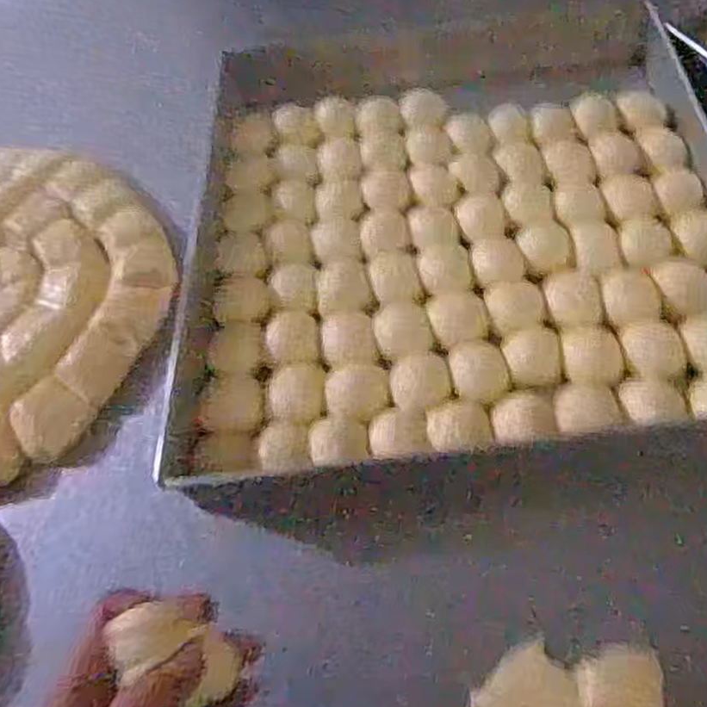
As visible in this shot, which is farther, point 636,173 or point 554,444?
point 636,173

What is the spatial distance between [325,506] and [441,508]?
0.239 feet

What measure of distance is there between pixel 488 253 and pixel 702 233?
0.168 metres

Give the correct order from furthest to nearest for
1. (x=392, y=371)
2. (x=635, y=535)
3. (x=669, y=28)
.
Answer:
(x=669, y=28)
(x=392, y=371)
(x=635, y=535)

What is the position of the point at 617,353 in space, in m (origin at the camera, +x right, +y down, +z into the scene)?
(0.186, 0.001, 0.466)

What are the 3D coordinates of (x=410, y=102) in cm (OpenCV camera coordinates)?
(5.2, -23.4, 61.6)

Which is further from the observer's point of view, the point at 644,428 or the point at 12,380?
the point at 12,380

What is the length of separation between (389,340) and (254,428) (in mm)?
110

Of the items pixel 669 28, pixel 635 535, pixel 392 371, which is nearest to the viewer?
pixel 635 535

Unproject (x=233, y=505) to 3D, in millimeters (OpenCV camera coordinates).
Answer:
(-72, 93, 478)

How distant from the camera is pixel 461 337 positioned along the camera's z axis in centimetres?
50.0

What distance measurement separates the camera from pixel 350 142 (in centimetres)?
60.8

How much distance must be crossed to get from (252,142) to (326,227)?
0.117 m

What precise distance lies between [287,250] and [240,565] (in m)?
0.232

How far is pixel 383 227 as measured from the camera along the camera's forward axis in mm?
556

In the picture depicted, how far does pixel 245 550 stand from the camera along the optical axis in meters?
0.466

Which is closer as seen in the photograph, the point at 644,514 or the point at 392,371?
the point at 644,514

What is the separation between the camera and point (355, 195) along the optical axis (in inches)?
22.81

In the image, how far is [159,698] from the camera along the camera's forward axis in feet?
1.107

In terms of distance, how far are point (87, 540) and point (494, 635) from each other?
0.901 feet

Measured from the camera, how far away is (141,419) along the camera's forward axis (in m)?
0.546

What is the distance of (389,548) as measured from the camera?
1.460 feet

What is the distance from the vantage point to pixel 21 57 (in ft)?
2.912
